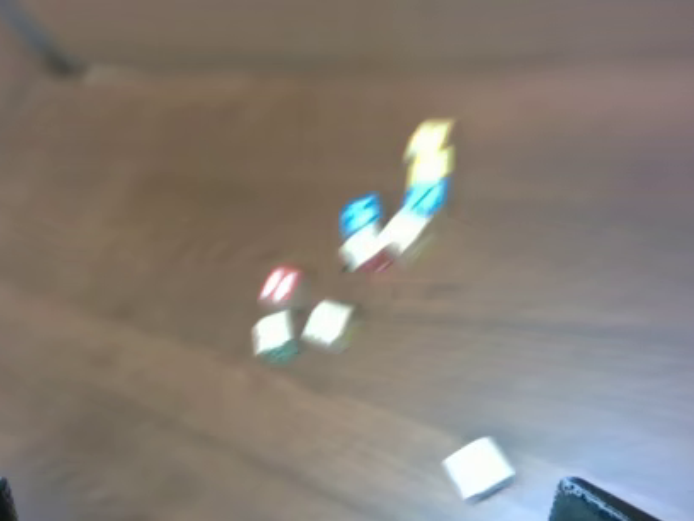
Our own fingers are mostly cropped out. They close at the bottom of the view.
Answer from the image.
Figure out the distance from the fingertips to the small cube at x=478, y=467. -> 12.7 inches
